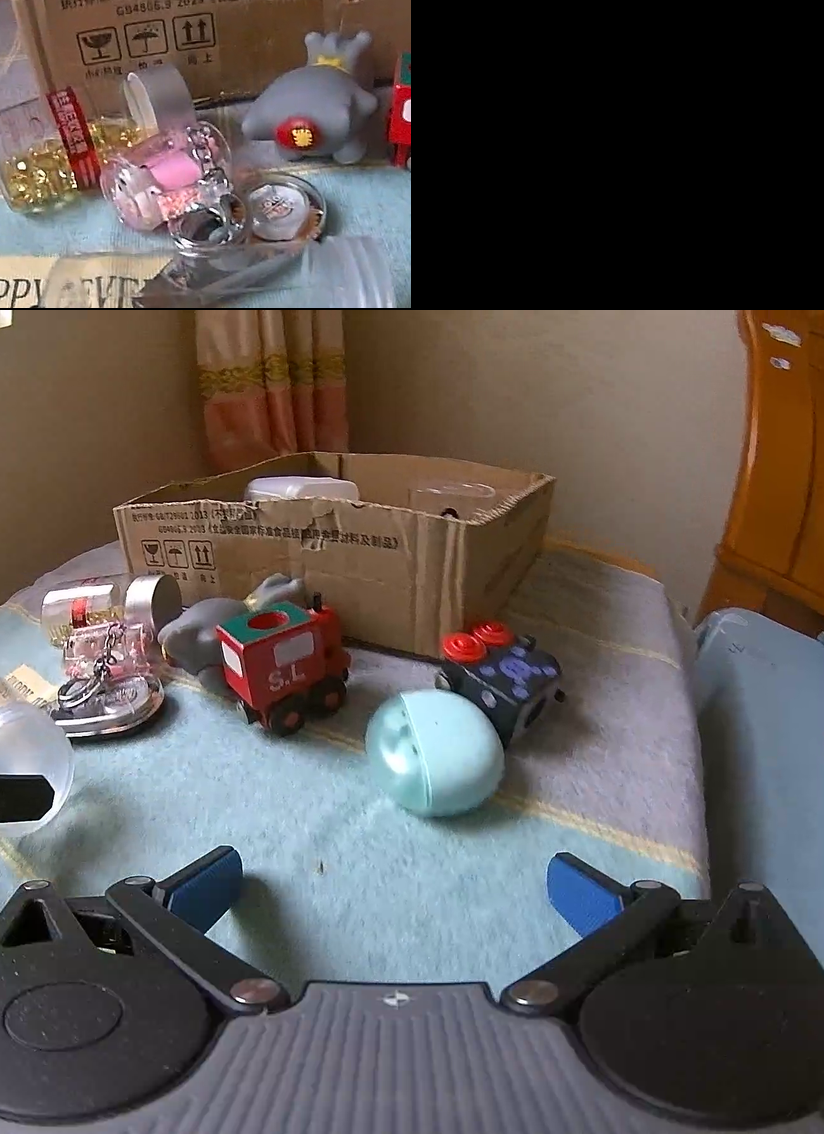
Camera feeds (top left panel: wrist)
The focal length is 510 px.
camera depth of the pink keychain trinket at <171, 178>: 20 centimetres
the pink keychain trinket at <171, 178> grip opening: 5 centimetres
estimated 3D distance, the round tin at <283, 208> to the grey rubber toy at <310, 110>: 4 centimetres
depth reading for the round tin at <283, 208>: 20 centimetres
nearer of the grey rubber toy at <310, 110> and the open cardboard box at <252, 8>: The grey rubber toy
